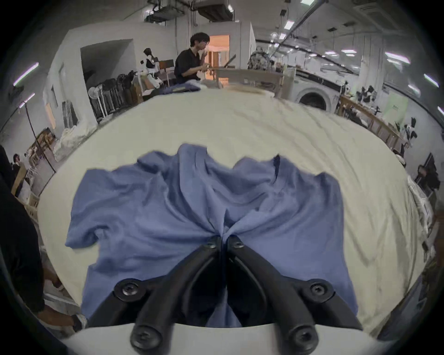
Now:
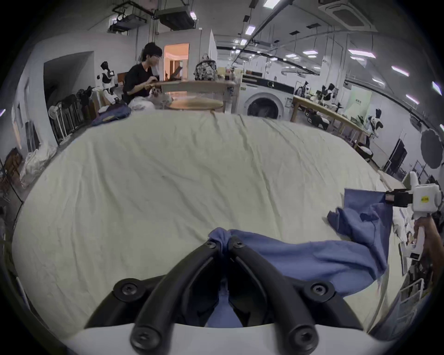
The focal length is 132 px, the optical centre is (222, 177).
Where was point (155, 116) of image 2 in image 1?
[229, 93]
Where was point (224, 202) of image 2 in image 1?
[324, 156]
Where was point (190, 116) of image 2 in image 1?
[262, 98]
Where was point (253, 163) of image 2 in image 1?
[329, 138]
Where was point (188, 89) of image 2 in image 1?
[243, 77]
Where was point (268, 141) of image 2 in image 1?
[332, 127]
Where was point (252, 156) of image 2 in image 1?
[327, 134]
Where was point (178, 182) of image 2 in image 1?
[288, 138]
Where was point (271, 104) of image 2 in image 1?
[319, 100]
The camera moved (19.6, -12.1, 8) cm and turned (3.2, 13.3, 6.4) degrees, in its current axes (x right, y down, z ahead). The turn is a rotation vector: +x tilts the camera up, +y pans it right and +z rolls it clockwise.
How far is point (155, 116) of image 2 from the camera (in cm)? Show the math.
Match in image 1: (229, 93)
Lens distortion: too large to triangulate
Depth by eye ≈ 62.2 cm
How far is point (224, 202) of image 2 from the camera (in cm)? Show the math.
Match in image 1: (324, 156)
Lens distortion: too large to triangulate
Depth by eye ≈ 27.3 cm
